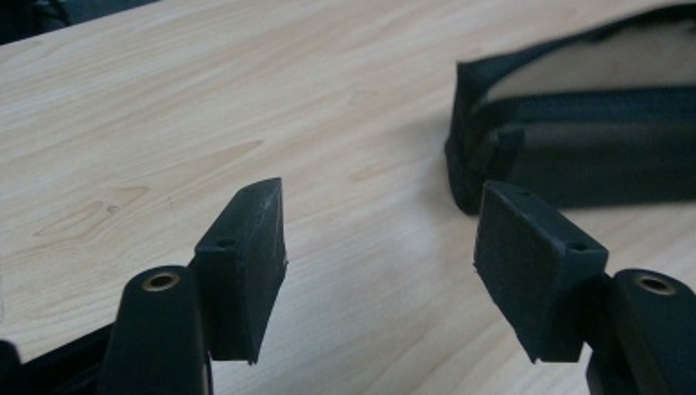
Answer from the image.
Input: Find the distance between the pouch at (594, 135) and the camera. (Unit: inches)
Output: 6.2
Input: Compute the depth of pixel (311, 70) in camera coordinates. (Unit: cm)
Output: 28.0
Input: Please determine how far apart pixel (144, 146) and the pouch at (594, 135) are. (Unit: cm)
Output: 24.5
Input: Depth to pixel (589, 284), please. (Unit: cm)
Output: 7.1
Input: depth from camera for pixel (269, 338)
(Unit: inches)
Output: 7.0
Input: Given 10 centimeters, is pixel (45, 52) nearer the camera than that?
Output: No
